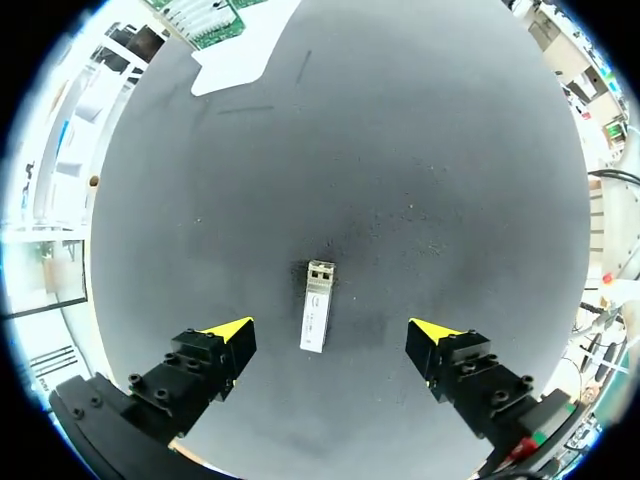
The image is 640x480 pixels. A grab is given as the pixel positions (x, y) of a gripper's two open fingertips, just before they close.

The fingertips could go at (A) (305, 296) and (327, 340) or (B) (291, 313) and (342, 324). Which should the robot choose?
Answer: B

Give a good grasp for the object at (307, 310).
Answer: [[289, 302], [347, 313]]

